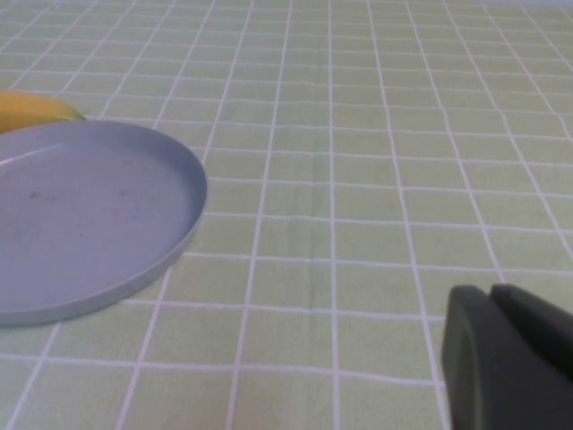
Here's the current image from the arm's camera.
<question>Say whether the grey-blue plate at column 81, row 224 is located less than 0.5 m from the camera that shot this.</question>
<answer>Yes</answer>
<question>distance from camera to the point at column 115, row 340?</question>
<answer>About 0.30 m</answer>
<question>Range to the point at column 208, row 244?</question>
<answer>About 0.36 m</answer>
